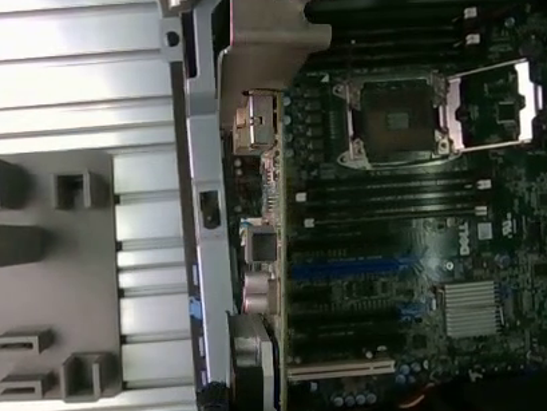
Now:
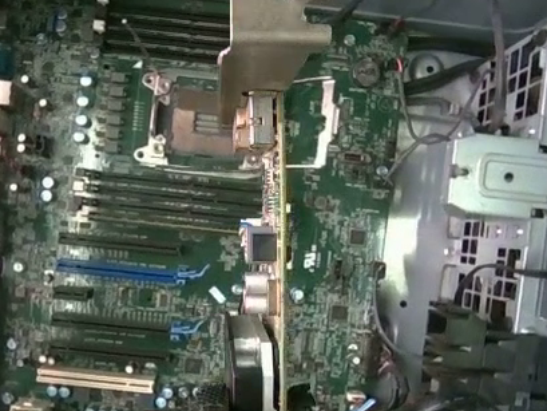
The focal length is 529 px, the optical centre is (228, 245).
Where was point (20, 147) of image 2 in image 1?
[239, 172]
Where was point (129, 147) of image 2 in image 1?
[332, 155]
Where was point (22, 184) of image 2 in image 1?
[242, 205]
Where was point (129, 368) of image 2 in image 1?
[368, 354]
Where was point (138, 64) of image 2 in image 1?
[325, 78]
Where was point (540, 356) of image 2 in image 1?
out of view
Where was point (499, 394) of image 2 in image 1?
out of view
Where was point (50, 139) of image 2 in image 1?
[258, 160]
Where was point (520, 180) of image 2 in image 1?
out of view
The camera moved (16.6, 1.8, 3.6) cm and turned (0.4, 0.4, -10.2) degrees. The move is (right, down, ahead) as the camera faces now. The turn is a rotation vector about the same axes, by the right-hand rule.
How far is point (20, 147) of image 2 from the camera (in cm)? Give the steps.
Same point in image 1: (239, 172)
Lens distortion: small
Corrected for the turn = (239, 172) rotated by (-0.4, -0.4, 10.2) degrees = (248, 179)
Disparity in x = 248 − 20 = 228 px
Pixels from centre = 248 − 228 = 20 px
Depth = (focal length × move right − pixels from centre × move ahead) ÷ disparity = (529 × 16.6 − 20 × 3.6) ÷ 228 = (8781.4 − 72) ÷ 228 = 8709.4 ÷ 228 = 38.2 cm
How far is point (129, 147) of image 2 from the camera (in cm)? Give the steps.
Same point in image 1: (332, 155)
Lens distortion: small
Corrected for the turn = (332, 155) rotated by (-0.4, -0.4, 10.2) degrees = (342, 178)
Disparity in x = 342 − 129 = 213 px
Pixels from centre = 342 − 228 = 114 px
Depth = (focal length × move right − pixels from centre × move ahead) ÷ disparity = (529 × 16.6 − 114 × 3.6) ÷ 213 = (8781.4 − 410.4) ÷ 213 = 8371 ÷ 213 = 39.3 cm
